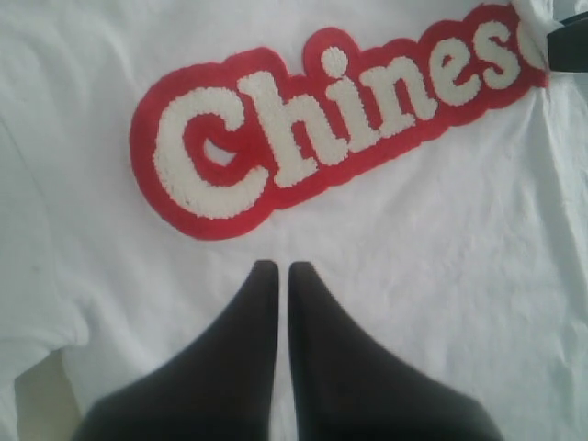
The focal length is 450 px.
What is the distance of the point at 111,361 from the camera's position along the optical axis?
0.692ft

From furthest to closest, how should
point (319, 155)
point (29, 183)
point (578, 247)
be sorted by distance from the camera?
point (578, 247) > point (319, 155) > point (29, 183)

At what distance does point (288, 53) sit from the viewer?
251 mm

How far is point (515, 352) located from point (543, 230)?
0.089m

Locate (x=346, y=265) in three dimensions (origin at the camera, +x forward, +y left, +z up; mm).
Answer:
(265, -32, -38)

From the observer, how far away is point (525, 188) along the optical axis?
0.322 metres

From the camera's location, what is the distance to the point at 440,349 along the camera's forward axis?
29.3cm

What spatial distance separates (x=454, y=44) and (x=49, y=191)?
25.2 centimetres

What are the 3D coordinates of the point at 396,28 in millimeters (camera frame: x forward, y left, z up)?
(279, -64, 105)

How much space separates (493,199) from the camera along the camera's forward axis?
0.311 metres

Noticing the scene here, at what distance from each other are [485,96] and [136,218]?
0.236m

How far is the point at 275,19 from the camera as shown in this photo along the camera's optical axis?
0.248m

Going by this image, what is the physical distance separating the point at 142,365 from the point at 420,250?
174 millimetres

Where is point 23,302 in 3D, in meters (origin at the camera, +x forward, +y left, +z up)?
(0.198, 0.116, -0.044)

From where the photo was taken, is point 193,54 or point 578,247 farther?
point 578,247

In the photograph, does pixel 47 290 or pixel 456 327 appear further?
pixel 456 327

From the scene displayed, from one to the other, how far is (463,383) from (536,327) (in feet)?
0.241

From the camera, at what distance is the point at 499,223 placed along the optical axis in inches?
12.31

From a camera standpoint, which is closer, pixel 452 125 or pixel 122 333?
pixel 122 333

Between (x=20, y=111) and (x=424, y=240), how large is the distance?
229 mm

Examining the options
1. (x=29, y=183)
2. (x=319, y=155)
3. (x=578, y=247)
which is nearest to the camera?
(x=29, y=183)

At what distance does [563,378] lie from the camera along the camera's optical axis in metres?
0.341

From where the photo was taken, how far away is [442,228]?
0.293m
